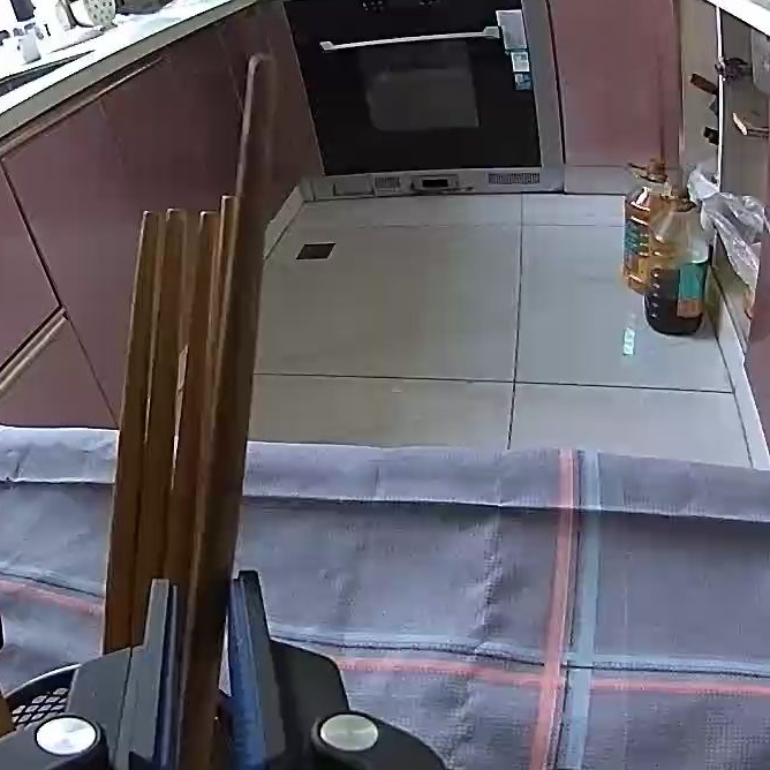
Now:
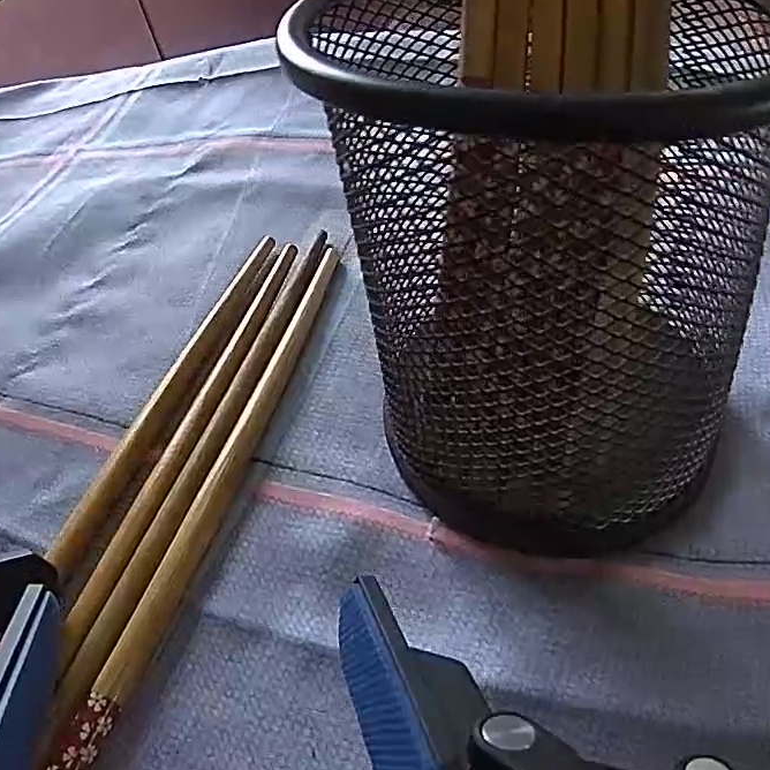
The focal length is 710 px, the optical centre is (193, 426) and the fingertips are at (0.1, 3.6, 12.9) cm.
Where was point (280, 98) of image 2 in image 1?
[69, 526]
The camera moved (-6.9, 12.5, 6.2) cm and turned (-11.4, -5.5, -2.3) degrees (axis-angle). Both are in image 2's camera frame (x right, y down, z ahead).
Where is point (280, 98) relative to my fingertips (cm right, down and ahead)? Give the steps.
In image 1: (69, 526)
Lens distortion: too large to triangulate
Depth by eye ≈ 29.3 cm
Right of the camera ≈ 3.9 cm
Down from the camera ≈ -14.8 cm
From the fingertips = (right, down, depth) - fingertips = (3.9, -14.8, 29.3) - (0.1, 3.6, 12.9) = (3.8, -18.4, 16.4) cm
If I closed now, would that point be between the fingertips? no
